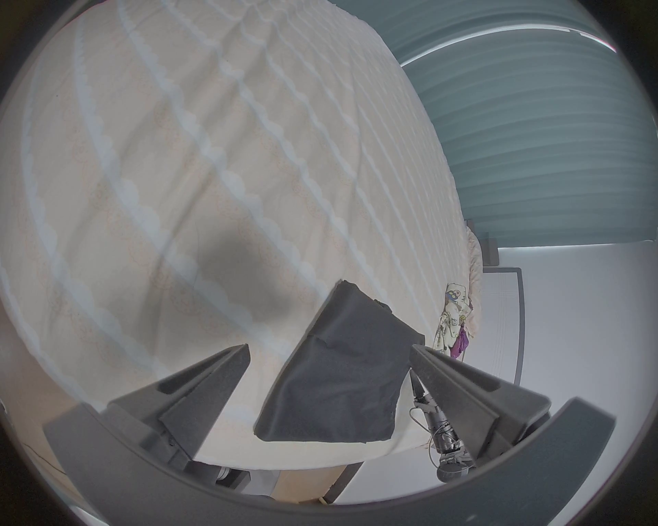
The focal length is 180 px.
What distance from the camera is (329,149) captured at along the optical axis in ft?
0.70

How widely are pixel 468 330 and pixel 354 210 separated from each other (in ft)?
4.46

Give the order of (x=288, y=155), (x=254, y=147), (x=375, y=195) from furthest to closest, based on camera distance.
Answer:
(x=375, y=195) > (x=288, y=155) > (x=254, y=147)

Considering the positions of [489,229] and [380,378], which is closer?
[380,378]

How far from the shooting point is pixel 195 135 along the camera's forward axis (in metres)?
0.11

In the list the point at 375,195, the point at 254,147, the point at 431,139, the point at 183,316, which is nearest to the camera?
the point at 183,316

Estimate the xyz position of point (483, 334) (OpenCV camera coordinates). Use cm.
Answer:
(112.1, 51.6, 98.2)

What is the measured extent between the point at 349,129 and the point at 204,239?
26.7 cm

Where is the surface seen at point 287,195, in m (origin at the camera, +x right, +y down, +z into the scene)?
(-0.042, -0.070, 0.173)

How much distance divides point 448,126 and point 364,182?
4.433ft

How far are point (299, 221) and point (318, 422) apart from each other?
0.24m

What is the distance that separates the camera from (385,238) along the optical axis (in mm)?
296

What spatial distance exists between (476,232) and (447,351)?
158.5 cm

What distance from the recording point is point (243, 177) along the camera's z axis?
0.14 m

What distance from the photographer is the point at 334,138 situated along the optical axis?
22.2 cm

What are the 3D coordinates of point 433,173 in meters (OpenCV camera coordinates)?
(0.398, -0.342, 0.574)

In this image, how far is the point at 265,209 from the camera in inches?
6.22

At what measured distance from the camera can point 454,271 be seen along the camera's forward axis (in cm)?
71.6

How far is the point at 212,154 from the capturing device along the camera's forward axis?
0.12 meters

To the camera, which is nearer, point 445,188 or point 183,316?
point 183,316

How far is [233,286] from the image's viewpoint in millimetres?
137

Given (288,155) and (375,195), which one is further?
(375,195)

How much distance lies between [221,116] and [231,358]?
0.20 meters
